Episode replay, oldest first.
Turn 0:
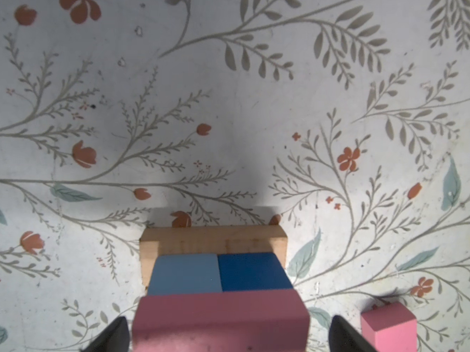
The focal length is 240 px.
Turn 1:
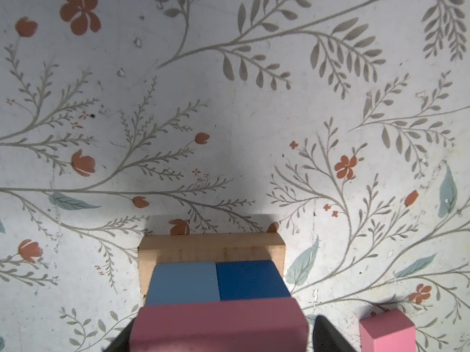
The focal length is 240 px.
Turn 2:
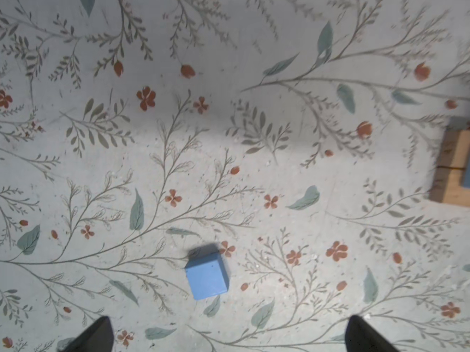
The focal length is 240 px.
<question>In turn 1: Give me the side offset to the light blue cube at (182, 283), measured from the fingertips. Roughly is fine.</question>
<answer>Looks like 0.02 meters left.</answer>
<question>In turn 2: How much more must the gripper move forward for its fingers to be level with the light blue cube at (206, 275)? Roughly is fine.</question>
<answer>Something like 0.09 meters.</answer>
